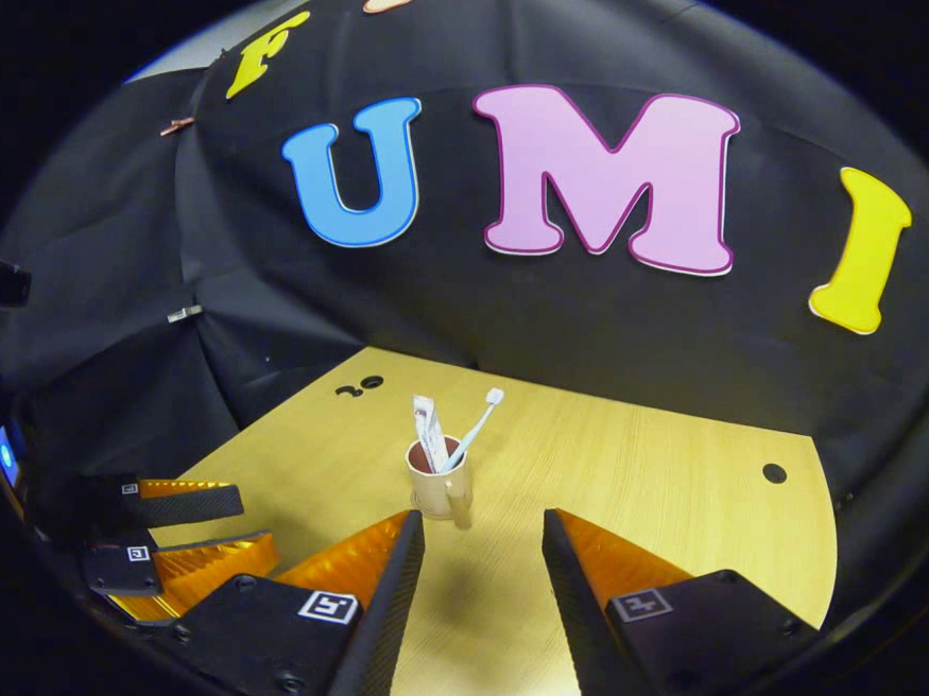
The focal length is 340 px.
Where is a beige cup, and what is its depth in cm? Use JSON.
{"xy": [442, 492], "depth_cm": 40.9}
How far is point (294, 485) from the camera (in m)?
0.497
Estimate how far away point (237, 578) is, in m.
0.062
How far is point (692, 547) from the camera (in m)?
0.326
